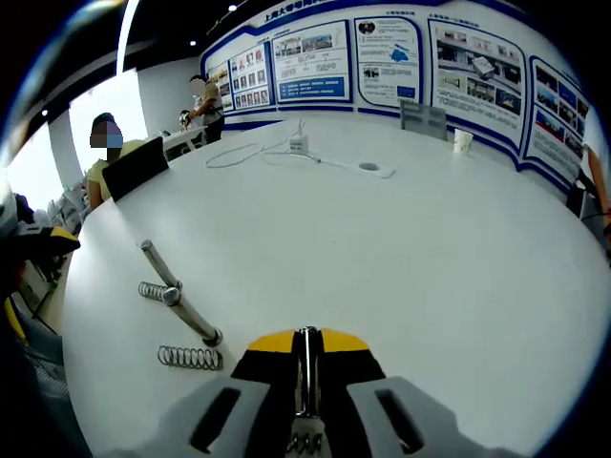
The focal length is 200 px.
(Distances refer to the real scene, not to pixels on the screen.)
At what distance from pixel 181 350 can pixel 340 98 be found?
2453 millimetres

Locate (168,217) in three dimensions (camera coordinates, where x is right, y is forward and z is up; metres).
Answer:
(-0.229, 0.268, 0.031)

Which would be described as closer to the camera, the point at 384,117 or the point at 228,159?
the point at 228,159

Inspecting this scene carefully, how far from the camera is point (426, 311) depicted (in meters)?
0.132

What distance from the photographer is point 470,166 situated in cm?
40.7

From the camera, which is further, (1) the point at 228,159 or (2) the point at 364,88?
(2) the point at 364,88

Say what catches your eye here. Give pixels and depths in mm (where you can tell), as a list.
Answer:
- held pin (305,378)
- white worktop (430,267): 166 mm

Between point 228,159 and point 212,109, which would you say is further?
point 212,109

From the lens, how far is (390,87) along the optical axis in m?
1.445

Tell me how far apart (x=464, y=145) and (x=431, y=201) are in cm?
46.5

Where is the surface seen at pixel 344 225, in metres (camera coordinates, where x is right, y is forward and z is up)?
(0.039, 0.222, 0.012)

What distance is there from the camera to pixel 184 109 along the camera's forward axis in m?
3.117

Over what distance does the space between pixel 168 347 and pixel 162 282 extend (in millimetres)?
81

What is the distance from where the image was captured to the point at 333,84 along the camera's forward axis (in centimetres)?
179.1

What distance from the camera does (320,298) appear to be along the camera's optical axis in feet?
0.499

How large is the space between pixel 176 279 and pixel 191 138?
86.00 inches

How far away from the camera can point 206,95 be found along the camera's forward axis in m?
1.600

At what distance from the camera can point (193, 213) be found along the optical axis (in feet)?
0.879
